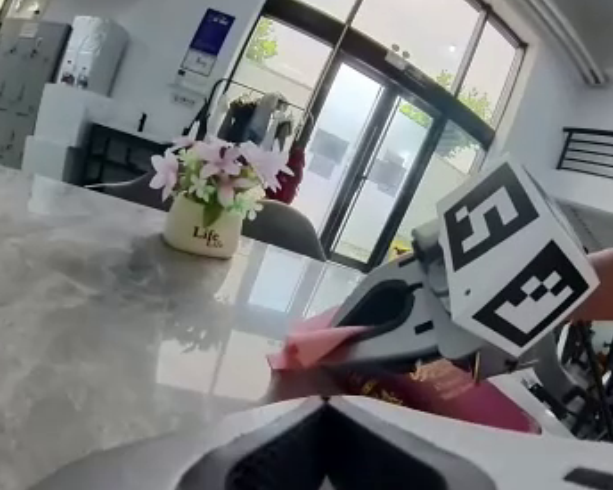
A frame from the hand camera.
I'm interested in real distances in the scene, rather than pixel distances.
Going straight from pixel [318, 164] to pixel [252, 106] covers one hundred seven centimetres.
The distance separating pixel [341, 129] and pixel [255, 391] is roughly three hundred thirty-three centimetres.
The vector from pixel [467, 120] to pixel [275, 129] has a length of two hundred seventy-nine centimetres.
The image puts pixel [255, 391] at a depth of twenty centimetres.
Seen from the camera, pixel [252, 106] lies at a depth of two hundred forty-four centimetres.
With pixel [294, 261] set to zero depth, pixel [318, 164] sits at two hundred sixty-three centimetres.
Given pixel [275, 129] and pixel [467, 120], the farther one from the lens is pixel [467, 120].
Pixel [341, 129] has a depth from the camera of three hundred thirteen centimetres.
